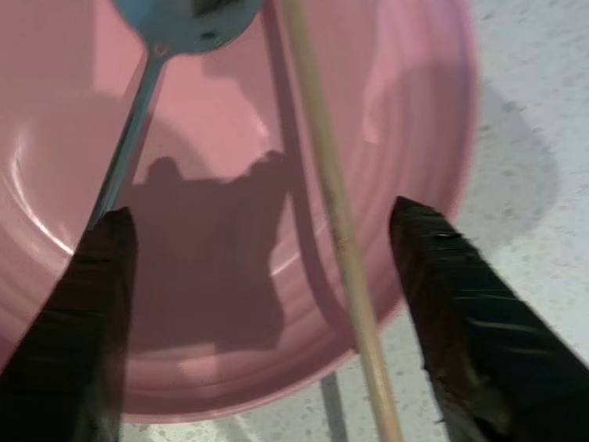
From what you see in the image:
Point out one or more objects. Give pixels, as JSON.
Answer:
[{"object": "grey spoon", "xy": [175, 9]}]

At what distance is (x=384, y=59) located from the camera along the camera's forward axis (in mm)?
201

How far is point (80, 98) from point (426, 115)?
128mm

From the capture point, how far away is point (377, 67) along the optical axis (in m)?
0.202

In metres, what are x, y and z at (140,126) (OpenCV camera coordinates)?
(-0.058, -0.036, 0.186)

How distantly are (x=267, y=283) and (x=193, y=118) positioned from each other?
0.070 m

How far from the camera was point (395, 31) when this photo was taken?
199mm

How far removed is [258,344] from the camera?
0.625ft

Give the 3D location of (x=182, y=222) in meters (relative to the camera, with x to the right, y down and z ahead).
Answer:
(-0.044, 0.000, 0.194)

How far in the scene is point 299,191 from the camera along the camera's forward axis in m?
0.202

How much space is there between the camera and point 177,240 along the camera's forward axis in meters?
0.194

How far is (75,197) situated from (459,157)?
5.50 inches

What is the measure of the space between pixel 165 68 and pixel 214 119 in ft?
0.086

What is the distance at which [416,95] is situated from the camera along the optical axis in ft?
0.654

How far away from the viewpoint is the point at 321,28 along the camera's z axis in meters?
0.197
